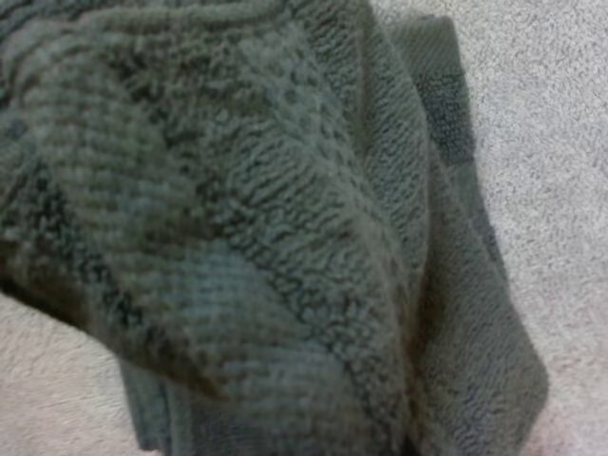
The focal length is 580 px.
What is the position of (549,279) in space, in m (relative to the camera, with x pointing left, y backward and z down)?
(-0.089, -0.223, 0.016)

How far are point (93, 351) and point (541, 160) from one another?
7.13 inches

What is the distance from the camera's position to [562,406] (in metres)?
0.235

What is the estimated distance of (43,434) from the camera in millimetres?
224

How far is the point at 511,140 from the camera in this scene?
0.694 ft

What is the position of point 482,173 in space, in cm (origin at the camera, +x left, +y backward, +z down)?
(-6.1, -21.3, -2.4)

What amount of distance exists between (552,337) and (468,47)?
115 mm

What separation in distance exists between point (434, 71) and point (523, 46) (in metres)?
0.033

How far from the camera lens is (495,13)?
20.3 cm

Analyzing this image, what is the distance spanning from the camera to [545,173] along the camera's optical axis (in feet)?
0.703

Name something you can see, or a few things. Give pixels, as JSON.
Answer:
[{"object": "held towel", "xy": [238, 218]}]

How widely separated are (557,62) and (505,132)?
30 millimetres

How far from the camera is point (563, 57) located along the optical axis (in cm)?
20.6

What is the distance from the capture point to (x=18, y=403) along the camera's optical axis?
8.70 inches

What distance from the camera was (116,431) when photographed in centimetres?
22.5
